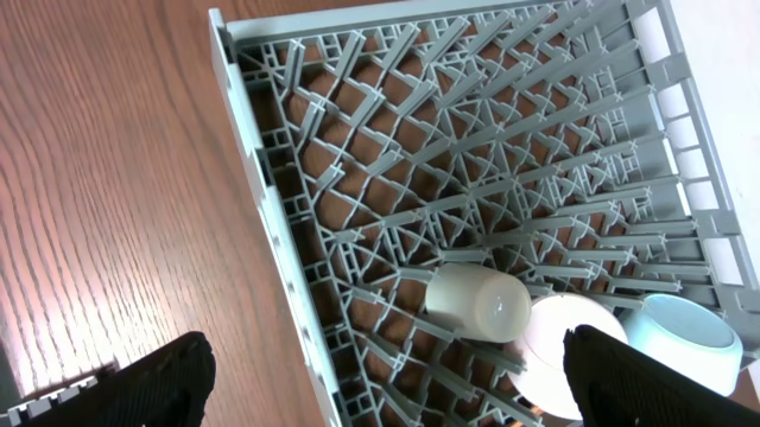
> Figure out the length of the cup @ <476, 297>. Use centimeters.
10.1 cm.
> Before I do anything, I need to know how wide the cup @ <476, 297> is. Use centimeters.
6.4 cm.
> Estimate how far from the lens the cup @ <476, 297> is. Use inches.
12.8 in.
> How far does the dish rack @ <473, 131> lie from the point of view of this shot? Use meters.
0.444 m.
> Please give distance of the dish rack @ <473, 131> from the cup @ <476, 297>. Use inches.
8.1 in.
